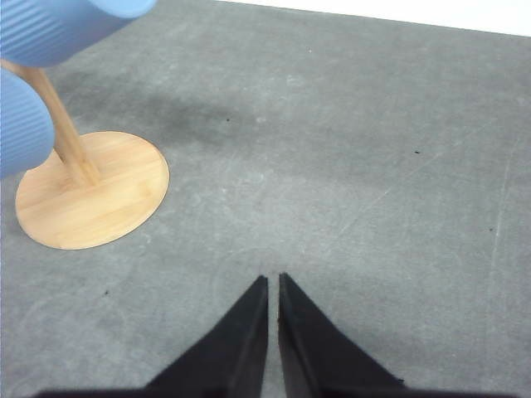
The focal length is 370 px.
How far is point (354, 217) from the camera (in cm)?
37.0
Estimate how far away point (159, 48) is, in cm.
55.9
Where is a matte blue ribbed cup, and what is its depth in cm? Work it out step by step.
Position in the image: (26, 126)
Edge pixels: (27, 83), (27, 169)
Span in pixels = 169 - 83 = 86 px
Actual span ≈ 5.0 cm
Depth = focal length × actual span / span in pixels = 370 × 5.0 / 86 = 21.5 cm
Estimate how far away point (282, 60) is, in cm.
53.7
